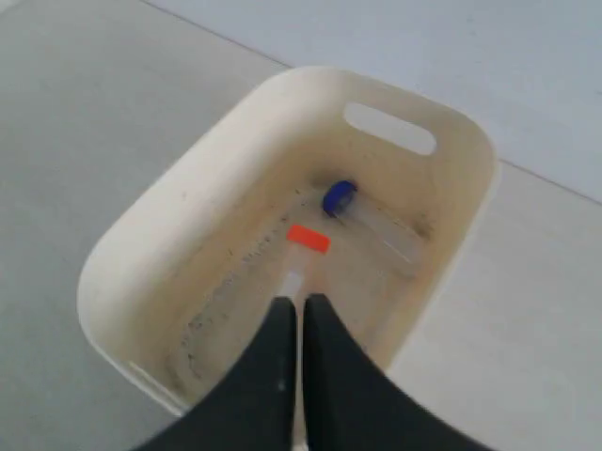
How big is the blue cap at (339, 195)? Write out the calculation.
Physical size ≈ 3.6 cm
Opposite edges: (326, 213), (351, 181)
Size in pixels = √((351 - 326)² + (213 - 181)²) = 41 px
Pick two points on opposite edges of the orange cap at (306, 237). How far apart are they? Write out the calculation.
Physical size ≈ 4.0 cm
Opposite edges: (288, 230), (329, 246)
Size in pixels = √((329 - 288)² + (246 - 230)²) = 44 px
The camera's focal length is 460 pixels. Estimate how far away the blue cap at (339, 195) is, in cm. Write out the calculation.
Depth = focal length × physical size / size in pixels = 460 × 3.6 / 41 = 40.4 cm
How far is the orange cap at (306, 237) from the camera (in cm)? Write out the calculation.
Depth = focal length × physical size / size in pixels = 460 × 4.0 / 44 = 41.8 cm
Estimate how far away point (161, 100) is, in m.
0.536
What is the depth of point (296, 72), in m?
0.308
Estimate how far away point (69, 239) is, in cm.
43.7
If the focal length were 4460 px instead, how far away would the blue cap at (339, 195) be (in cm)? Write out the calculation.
Depth = focal length × physical size / size in pixels = 4460 × 3.6 / 41 = 391.6 cm
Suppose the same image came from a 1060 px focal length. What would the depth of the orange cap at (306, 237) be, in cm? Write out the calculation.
Depth = focal length × physical size / size in pixels = 1060 × 4.0 / 44 = 96.4 cm
